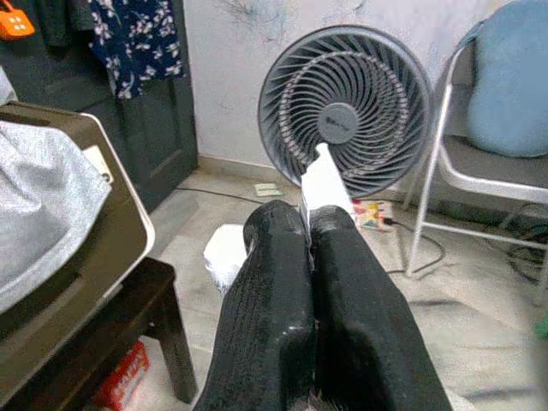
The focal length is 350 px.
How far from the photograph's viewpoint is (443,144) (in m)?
1.10

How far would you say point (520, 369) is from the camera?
88.5 cm

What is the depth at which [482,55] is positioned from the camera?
1016 mm

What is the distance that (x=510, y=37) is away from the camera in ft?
3.19

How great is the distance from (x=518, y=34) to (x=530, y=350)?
0.88 m

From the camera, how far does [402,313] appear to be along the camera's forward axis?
0.200 ft

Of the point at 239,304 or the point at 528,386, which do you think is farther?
the point at 528,386

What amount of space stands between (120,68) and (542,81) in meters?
1.16

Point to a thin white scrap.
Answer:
(324,180)

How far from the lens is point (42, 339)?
0.35 metres

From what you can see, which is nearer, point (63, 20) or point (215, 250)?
point (215, 250)

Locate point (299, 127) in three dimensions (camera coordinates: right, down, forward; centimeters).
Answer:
(4.1, -11.9, 54.5)

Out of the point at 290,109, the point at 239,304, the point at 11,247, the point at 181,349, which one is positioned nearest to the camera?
the point at 239,304

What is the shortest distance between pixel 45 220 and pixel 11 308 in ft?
0.30

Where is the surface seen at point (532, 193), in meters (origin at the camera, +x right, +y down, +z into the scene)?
(0.677, -0.025, 0.892)

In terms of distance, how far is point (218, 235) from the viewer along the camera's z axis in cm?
10.1

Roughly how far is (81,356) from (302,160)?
16.64 inches

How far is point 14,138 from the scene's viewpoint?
1.092 feet
